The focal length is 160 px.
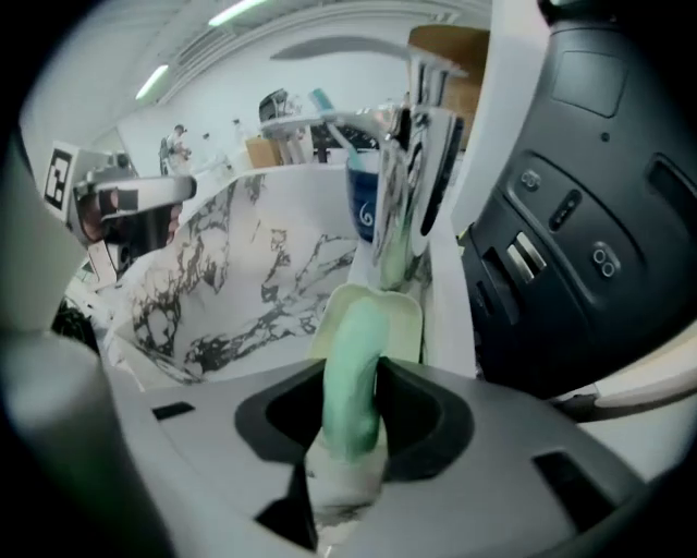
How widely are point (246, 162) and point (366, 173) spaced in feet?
13.491

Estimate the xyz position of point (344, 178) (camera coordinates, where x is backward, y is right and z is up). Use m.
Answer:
(-0.287, -0.018, 0.190)

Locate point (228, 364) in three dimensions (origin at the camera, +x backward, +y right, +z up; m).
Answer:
(-0.233, -0.228, -0.160)

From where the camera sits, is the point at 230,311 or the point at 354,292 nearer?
the point at 354,292

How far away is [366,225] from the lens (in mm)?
182

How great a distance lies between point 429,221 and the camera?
3.97 inches

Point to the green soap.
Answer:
(356, 337)

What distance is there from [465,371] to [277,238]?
0.467 m

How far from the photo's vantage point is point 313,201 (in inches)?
13.64

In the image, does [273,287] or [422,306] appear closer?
[422,306]

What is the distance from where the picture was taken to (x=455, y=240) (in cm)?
15.7

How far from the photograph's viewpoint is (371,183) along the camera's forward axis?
0.141 m

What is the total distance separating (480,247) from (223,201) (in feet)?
2.289

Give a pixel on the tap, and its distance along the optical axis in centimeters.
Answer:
(412, 165), 7.7 centimeters

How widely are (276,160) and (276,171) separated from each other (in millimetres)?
3032

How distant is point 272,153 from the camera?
2254mm

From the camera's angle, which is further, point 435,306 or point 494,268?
point 494,268

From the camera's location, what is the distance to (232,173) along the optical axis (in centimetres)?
278.0

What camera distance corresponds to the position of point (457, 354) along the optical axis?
0.313 ft
